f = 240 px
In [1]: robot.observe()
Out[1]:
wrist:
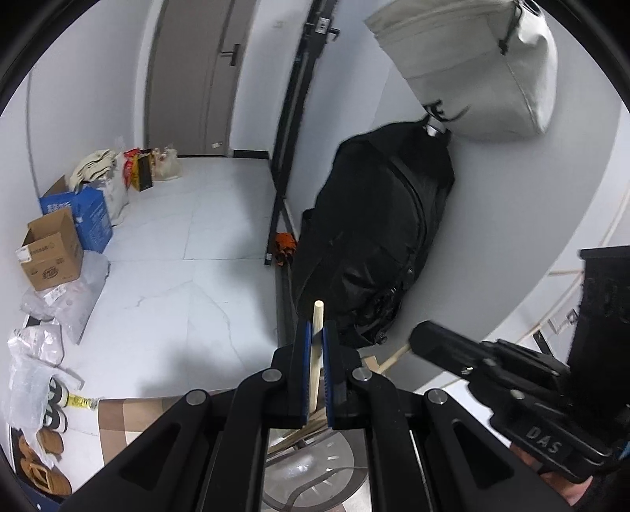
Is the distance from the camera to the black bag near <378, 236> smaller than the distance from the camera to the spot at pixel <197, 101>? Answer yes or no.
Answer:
Yes
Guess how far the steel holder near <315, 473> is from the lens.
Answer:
21.8cm
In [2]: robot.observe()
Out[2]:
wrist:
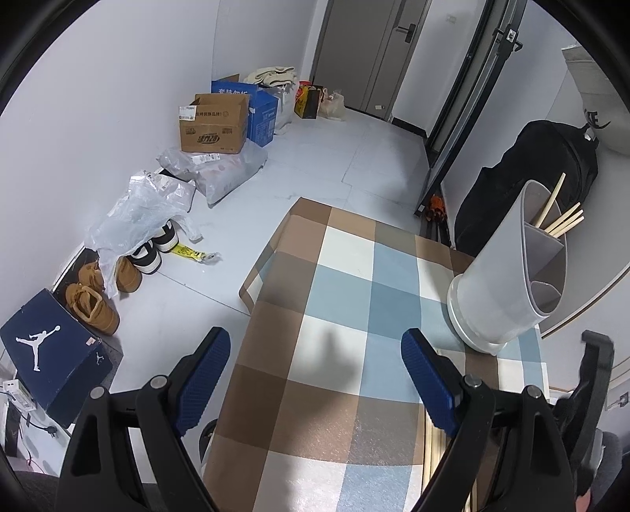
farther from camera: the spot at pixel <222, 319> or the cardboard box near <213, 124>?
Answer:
The cardboard box near <213, 124>
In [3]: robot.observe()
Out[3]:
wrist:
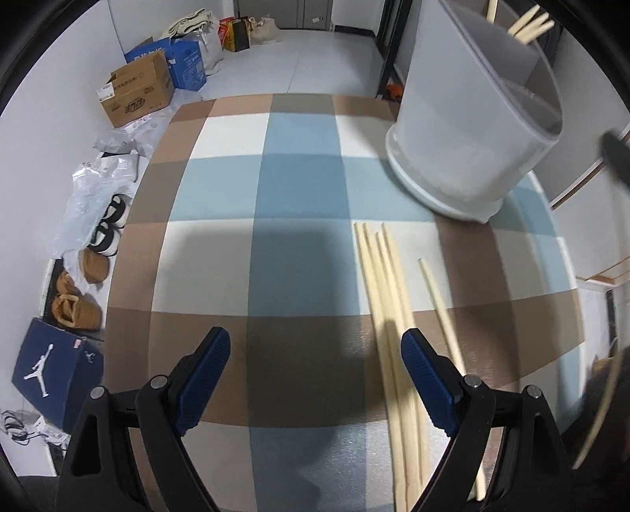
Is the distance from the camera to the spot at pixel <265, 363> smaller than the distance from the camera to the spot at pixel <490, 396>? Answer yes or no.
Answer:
No
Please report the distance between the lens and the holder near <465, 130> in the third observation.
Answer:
9.7cm
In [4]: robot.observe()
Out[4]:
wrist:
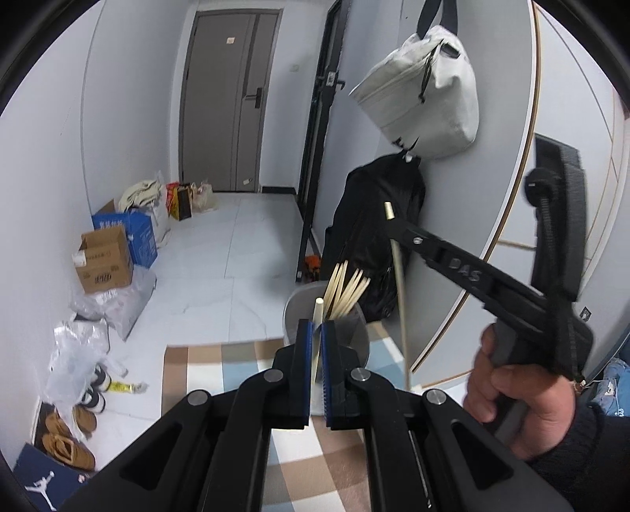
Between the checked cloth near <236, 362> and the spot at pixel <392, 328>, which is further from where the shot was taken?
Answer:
The spot at pixel <392, 328>
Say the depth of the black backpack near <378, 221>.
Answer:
47.5cm
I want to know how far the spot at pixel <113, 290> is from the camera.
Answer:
80.2cm
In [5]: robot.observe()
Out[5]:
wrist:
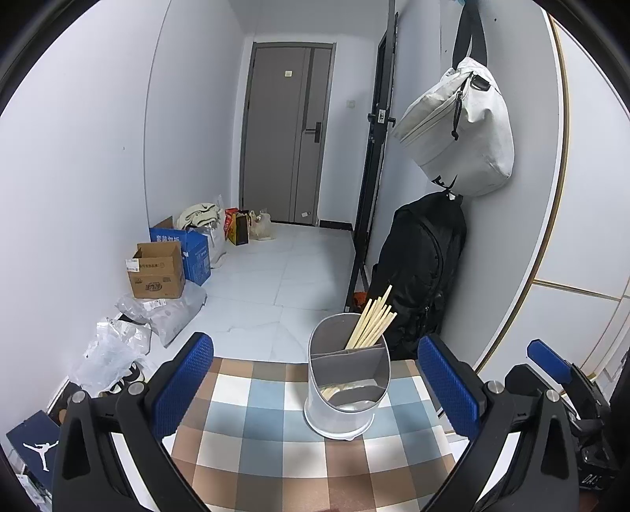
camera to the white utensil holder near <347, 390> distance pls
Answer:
28.8cm
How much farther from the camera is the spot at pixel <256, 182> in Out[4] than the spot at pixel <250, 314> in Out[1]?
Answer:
147.5cm
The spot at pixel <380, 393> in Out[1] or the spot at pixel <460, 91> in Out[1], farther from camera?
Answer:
The spot at pixel <460, 91> in Out[1]
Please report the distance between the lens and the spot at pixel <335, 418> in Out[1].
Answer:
6.3cm
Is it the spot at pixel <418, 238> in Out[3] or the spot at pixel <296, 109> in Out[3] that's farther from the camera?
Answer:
The spot at pixel <296, 109> in Out[3]
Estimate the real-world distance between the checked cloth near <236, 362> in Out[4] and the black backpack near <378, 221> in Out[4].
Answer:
38.4cm
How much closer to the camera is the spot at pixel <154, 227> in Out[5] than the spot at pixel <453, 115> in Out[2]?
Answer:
21.2cm
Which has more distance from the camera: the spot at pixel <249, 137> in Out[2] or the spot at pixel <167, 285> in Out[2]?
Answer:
The spot at pixel <249, 137> in Out[2]
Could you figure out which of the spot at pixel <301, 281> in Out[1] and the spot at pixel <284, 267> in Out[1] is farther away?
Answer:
The spot at pixel <284, 267> in Out[1]
